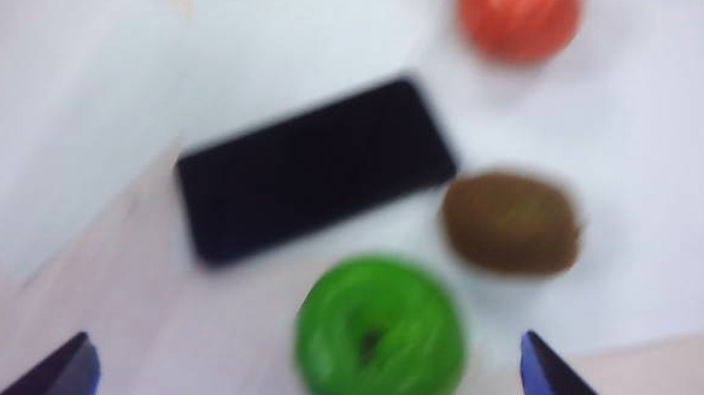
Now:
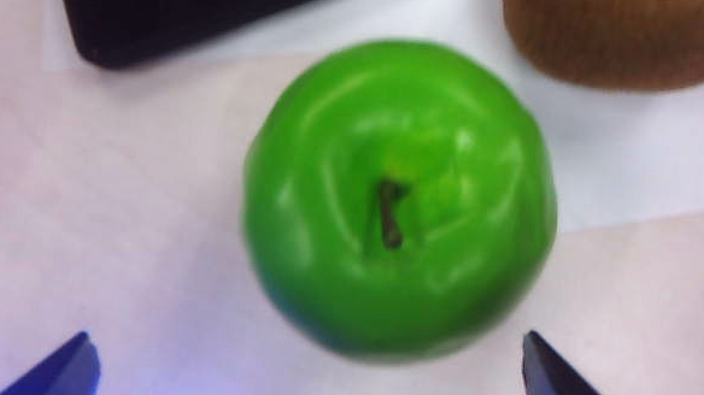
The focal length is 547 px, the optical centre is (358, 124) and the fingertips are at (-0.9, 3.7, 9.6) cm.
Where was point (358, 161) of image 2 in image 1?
[355, 319]
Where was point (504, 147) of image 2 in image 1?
[428, 315]
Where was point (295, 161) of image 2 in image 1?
[322, 320]
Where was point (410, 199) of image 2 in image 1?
[380, 341]
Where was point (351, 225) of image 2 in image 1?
[350, 353]
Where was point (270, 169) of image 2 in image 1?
[309, 324]
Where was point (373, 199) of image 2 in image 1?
[361, 340]
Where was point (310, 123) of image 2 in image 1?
[329, 300]
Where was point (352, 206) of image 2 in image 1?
[351, 343]
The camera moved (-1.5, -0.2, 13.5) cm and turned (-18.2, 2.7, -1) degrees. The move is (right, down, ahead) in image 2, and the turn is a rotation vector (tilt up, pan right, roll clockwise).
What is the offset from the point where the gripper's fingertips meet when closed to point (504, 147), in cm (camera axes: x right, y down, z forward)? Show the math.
Match in image 1: (428, 315)
Lens distortion: small
With the camera's turn undone = (428, 315) rotated by (18.2, -2.7, 1) degrees = (397, 134)
Disparity in x = 397 − 504 = -107 px
Pixels from centre = 397 − 358 = 39 px
Depth = (focal length × move right − pixels from centre × move ahead) ÷ disparity = (547 × (-1.5) − 39 × 13.5) ÷ (-107) = (-820.5 − 526.5) ÷ (-107) = -1347 ÷ (-107) = 12.6 cm
Right of the camera = (x − centre x) × depth ÷ focal length = (504 − 358) × 12.6 ÷ 547 = 3.4 cm
Down from the camera = (y − centre y) × depth ÷ focal length = (147 − 124) × 12.6 ÷ 547 = 0.5 cm
Offset = (right, down, depth) − fingertips = (3.4, 0.5, 12.6) − (-0.9, 3.7, 9.6) = (4.3, -3.2, 3.0) cm
Between the fingers? no
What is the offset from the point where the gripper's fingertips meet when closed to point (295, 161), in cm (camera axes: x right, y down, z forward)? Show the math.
Match in image 1: (322, 320)
Lens distortion: small, but the parallax is too slight for a reliable depth
Depth by eye ≈ 12.3 cm
Right of the camera = (x − centre x) × depth ÷ focal length = (295 − 358) × 12.3 ÷ 547 = -1.4 cm
Down from the camera = (y − centre y) × depth ÷ focal length = (161 − 124) × 12.3 ÷ 547 = 0.8 cm
Offset = (right, down, depth) − fingertips = (-1.4, 0.8, 12.3) − (-0.9, 3.7, 9.6) = (-0.5, -2.9, 2.7) cm
Between the fingers? no
